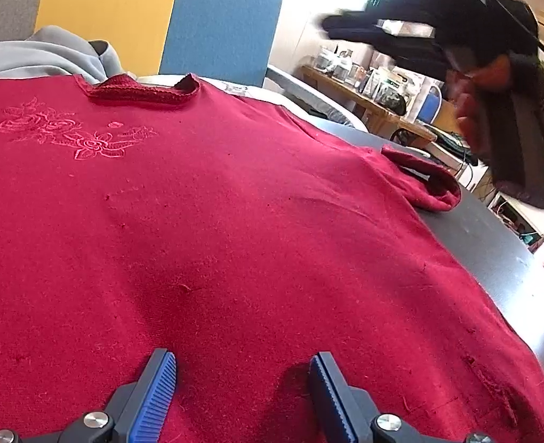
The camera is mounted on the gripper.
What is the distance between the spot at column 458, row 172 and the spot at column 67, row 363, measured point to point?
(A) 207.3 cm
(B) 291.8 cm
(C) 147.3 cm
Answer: A
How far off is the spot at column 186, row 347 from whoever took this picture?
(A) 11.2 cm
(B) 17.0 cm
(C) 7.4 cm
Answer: A
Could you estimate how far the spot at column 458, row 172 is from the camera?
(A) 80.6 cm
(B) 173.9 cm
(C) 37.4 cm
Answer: B
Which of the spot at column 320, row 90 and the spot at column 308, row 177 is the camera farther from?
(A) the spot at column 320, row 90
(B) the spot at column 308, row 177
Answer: A
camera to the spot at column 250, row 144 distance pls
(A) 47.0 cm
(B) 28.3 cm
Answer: B
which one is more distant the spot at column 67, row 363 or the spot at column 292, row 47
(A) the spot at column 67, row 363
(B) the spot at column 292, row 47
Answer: B
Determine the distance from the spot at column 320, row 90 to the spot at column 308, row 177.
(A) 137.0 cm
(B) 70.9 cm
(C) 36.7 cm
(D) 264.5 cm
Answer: A
